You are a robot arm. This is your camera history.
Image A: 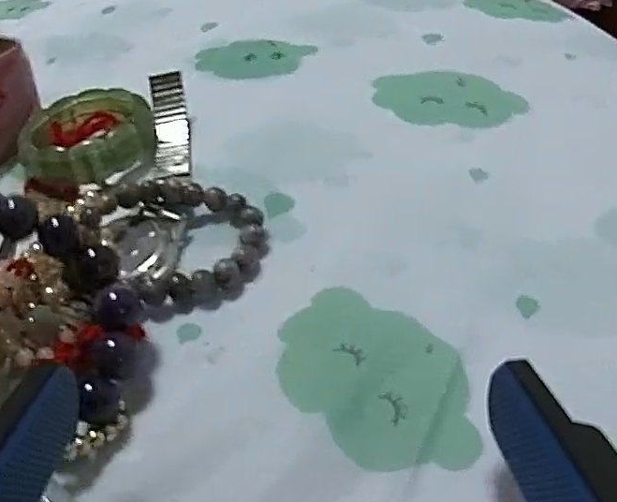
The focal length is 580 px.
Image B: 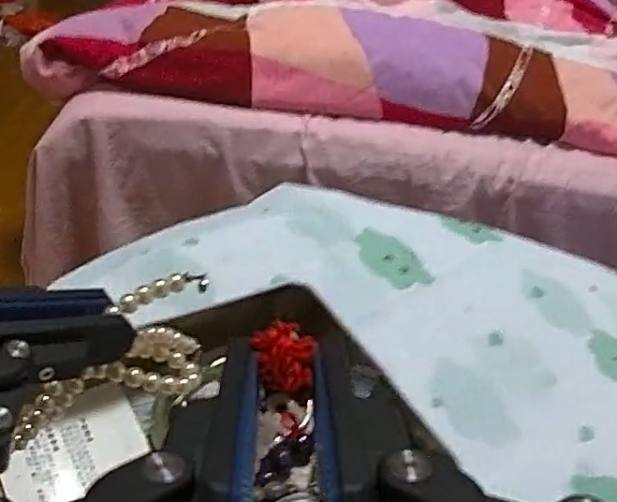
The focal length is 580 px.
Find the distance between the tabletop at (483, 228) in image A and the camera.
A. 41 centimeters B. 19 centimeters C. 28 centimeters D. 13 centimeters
B. 19 centimeters

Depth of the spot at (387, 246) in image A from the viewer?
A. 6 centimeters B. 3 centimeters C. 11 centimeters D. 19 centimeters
D. 19 centimeters

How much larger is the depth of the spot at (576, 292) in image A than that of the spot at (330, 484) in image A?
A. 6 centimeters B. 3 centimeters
B. 3 centimeters

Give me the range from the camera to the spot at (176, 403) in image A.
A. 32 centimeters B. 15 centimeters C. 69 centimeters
B. 15 centimeters

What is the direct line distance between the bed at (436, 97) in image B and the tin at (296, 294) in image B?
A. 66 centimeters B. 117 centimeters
A. 66 centimeters

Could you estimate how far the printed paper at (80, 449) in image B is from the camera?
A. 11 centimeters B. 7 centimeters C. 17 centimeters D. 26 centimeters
D. 26 centimeters

